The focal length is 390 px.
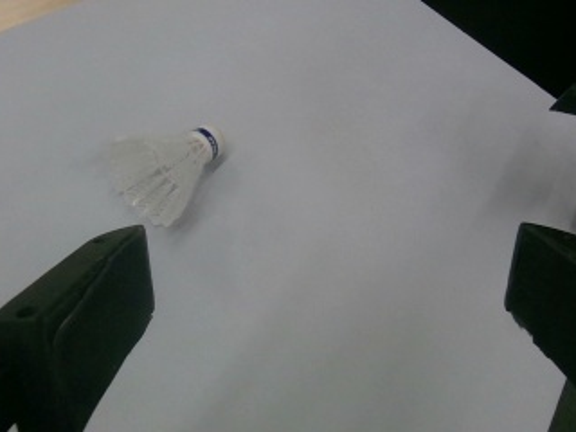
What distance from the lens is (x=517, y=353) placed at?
29.0cm

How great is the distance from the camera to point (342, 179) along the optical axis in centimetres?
32.1

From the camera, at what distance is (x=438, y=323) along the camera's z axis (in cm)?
28.5

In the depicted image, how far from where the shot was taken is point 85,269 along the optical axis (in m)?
0.07

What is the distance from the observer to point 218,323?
0.25 m

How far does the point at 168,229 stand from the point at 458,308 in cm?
22.1

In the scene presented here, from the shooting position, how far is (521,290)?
85 millimetres

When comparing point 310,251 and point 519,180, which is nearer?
point 310,251

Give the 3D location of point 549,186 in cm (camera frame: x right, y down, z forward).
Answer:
(25.3, -2.9, 37.2)

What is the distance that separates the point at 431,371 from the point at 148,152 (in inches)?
9.78

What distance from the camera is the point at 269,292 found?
266 mm

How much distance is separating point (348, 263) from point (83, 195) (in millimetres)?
191

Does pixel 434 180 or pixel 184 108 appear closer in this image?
pixel 184 108

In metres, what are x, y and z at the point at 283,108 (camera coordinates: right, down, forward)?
(-0.004, -0.093, 0.338)

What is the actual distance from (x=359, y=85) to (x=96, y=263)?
0.34m

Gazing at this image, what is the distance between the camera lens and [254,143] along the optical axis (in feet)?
1.04

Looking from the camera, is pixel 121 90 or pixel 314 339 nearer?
pixel 314 339
